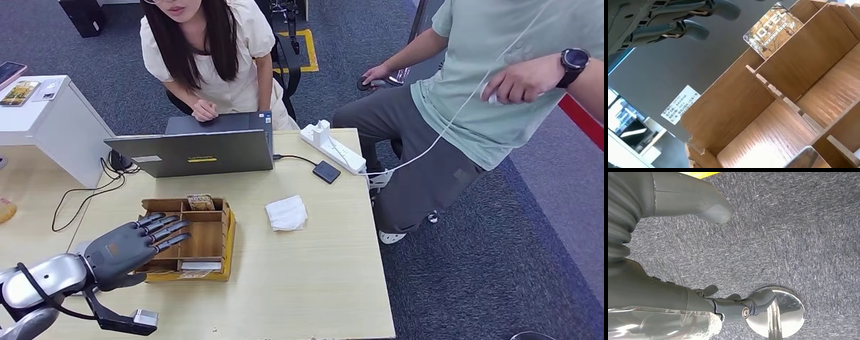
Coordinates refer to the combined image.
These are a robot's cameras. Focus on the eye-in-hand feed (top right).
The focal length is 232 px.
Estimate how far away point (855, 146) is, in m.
0.141
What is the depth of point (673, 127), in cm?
36.8
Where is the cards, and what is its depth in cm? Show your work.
Pixel: (773, 31)
Edges: (754, 49), (790, 13)
Apparent span = √((790 − 754)² + (49 − 13)²) = 51 px
Physical span ≈ 5.2 cm
Depth = focal length × physical span ÷ apparent span = 232 × 5.2 ÷ 51 = 23.7 cm
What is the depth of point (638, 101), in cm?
34.0
